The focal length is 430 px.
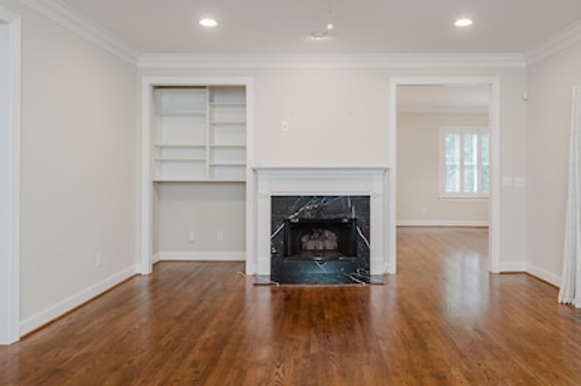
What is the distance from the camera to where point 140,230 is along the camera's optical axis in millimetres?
5287

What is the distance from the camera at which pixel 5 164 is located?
124 inches

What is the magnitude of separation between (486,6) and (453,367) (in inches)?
114

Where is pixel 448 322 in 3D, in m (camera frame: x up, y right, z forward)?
(-1.05, 1.28, 3.46)

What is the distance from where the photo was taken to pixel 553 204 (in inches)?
176

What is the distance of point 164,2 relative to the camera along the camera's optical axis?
11.7 feet

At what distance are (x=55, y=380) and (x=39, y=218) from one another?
141 centimetres

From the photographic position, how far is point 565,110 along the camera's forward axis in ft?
13.9

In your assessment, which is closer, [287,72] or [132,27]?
[132,27]

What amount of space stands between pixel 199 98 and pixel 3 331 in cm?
357

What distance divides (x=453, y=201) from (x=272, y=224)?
5.94 m

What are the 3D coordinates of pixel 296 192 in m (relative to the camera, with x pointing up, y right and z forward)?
(0.01, 0.08, 5.06)

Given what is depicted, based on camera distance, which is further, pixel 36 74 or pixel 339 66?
pixel 339 66

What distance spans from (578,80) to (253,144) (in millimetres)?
3496

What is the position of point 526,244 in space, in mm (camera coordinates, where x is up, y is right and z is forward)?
(-613, 2843, 5054)

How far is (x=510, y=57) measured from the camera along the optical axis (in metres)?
5.00

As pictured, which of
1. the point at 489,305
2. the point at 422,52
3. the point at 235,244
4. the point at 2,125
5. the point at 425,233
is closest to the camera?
the point at 2,125

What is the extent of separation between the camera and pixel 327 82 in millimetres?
5193

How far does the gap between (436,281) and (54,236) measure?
12.6 ft

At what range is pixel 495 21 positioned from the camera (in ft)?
12.8

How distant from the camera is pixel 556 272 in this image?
4.45 meters

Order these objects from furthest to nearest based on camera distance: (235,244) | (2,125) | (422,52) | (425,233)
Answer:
1. (425,233)
2. (235,244)
3. (422,52)
4. (2,125)
